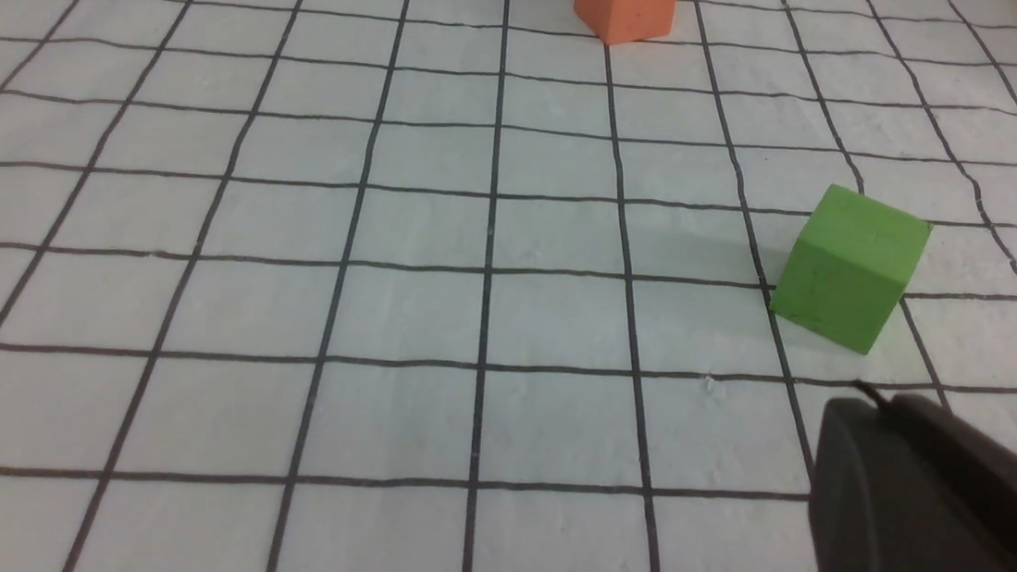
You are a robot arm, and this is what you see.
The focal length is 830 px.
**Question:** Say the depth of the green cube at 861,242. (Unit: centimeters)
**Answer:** 25.7 centimeters.

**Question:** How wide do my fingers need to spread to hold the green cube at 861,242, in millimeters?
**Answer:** 34 millimeters.

